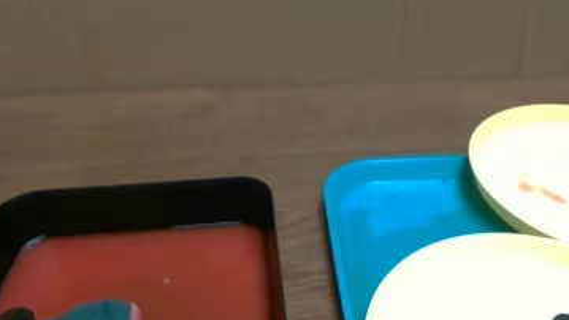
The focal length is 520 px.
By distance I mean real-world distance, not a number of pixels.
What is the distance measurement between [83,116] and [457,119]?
39.5cm

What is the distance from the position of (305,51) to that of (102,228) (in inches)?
13.16

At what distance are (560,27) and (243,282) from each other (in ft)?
1.643

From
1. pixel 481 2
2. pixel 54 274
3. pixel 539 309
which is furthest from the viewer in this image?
pixel 481 2

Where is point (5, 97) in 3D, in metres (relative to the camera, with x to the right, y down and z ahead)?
(-0.327, -0.074, 0.606)

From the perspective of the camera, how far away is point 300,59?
0.611 metres

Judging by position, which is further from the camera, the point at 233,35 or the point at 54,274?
the point at 233,35

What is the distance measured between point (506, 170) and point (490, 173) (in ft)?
0.052

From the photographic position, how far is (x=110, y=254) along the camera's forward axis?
1.166ft

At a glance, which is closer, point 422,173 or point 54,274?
point 54,274

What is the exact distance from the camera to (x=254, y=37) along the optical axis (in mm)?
597

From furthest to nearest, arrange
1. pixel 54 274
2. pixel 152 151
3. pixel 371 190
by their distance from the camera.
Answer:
pixel 152 151 > pixel 371 190 > pixel 54 274

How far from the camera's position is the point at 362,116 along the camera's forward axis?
0.540 meters

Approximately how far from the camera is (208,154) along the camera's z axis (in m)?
0.478

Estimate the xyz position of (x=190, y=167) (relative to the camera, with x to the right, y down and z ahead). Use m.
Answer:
(-0.083, 0.006, 0.459)

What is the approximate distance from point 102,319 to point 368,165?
0.235 meters

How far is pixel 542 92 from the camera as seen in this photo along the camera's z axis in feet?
1.905

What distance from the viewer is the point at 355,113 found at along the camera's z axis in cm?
54.4

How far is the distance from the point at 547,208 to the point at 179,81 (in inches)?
16.68

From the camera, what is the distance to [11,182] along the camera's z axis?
1.455 feet

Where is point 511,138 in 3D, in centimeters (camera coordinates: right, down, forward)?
(19.4, -1.8, 43.7)

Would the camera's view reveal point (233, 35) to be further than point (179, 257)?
Yes

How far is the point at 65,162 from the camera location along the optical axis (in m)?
0.473
